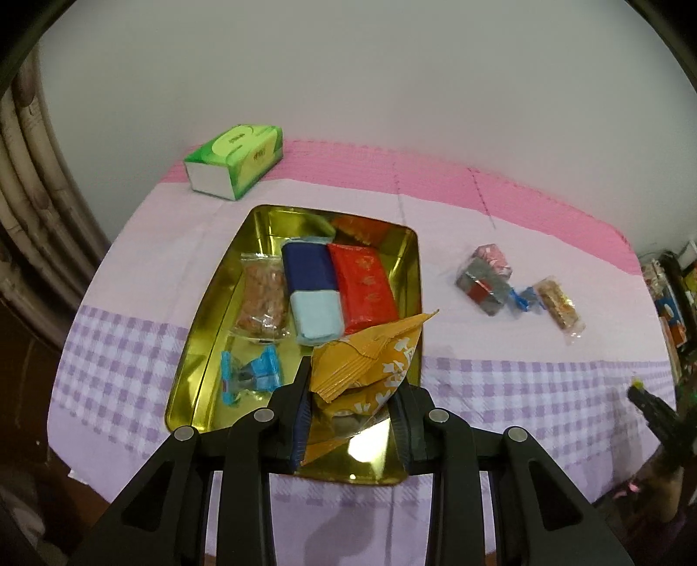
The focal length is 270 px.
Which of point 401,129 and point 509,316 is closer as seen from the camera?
point 509,316

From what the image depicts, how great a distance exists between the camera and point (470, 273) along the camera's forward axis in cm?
27.4

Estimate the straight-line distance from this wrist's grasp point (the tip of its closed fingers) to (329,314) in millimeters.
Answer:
104

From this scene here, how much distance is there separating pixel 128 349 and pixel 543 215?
694mm

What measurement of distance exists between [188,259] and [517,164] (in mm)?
605

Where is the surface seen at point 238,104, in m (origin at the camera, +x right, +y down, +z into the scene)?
(-0.204, -0.350, 0.369)

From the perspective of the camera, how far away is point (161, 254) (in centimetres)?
27.3

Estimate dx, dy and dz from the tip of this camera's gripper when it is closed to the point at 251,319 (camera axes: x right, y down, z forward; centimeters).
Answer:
(-8.4, -1.4, 8.7)

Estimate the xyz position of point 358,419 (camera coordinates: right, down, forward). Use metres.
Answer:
(0.003, 0.043, 0.087)

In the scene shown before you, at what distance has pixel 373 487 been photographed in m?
0.174

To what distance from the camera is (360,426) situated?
9.1 cm

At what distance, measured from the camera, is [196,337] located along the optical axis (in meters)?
0.186

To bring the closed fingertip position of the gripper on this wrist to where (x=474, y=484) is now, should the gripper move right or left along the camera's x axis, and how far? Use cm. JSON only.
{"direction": "right", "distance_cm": 2.9}

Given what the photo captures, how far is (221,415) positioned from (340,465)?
4.19 inches

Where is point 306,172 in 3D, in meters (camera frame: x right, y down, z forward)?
(-0.068, -0.192, 0.383)

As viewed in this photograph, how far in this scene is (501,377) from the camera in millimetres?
234

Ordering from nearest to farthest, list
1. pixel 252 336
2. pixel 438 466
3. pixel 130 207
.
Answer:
1. pixel 438 466
2. pixel 252 336
3. pixel 130 207

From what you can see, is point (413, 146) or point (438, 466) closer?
point (438, 466)

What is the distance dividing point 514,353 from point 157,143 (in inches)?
29.55

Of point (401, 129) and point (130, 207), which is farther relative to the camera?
point (130, 207)

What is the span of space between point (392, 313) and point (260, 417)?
0.187 metres

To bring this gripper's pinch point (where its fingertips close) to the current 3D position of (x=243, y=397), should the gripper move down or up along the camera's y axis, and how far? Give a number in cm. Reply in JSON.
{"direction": "down", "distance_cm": 5.1}

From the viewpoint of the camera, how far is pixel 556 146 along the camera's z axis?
1.200 ft

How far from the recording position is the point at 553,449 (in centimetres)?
19.1

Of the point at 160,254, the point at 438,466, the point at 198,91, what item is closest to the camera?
the point at 438,466

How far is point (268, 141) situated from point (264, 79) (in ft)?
0.472

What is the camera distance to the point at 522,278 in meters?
0.315
